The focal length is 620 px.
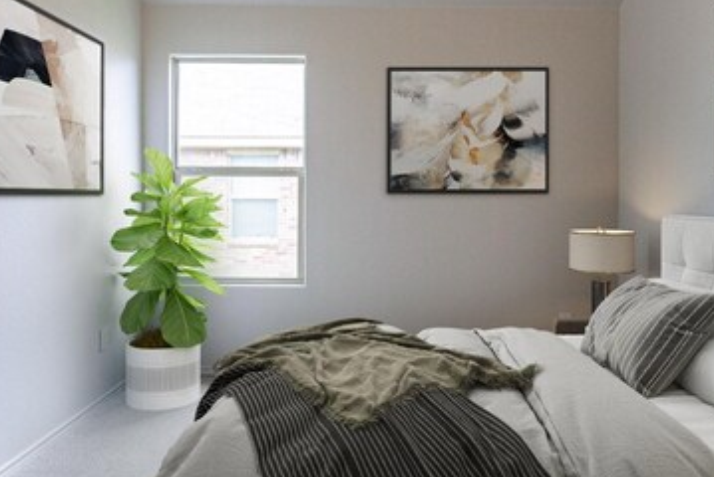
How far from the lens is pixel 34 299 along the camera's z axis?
2976mm

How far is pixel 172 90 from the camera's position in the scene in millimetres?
4144

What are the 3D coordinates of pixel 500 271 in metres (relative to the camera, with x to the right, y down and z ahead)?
(0.95, 0.21, 4.06)

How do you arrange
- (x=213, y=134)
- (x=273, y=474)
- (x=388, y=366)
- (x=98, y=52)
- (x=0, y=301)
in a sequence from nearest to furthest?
1. (x=273, y=474)
2. (x=388, y=366)
3. (x=0, y=301)
4. (x=98, y=52)
5. (x=213, y=134)

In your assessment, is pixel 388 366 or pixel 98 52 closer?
pixel 388 366

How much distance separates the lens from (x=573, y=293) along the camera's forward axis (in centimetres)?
404

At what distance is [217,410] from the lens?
184cm

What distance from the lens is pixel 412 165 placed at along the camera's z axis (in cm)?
403

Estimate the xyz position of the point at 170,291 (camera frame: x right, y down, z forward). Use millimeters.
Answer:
(-1045, 291, 3573)

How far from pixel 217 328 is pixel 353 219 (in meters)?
1.14

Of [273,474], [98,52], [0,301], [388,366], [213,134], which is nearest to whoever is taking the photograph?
[273,474]

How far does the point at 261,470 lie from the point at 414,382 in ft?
1.86

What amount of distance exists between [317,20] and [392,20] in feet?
1.62

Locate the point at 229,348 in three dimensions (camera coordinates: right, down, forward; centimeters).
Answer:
(-83, 72, 417)

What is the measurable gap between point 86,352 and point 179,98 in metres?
1.75

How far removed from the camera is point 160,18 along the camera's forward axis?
13.3 feet

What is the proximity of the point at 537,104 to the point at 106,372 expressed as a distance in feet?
10.3

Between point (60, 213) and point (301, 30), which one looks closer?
point (60, 213)

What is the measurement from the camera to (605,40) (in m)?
3.92

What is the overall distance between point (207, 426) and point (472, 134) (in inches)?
112

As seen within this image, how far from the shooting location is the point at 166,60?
408cm

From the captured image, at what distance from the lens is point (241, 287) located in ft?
13.6

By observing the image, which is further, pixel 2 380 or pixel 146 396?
pixel 146 396
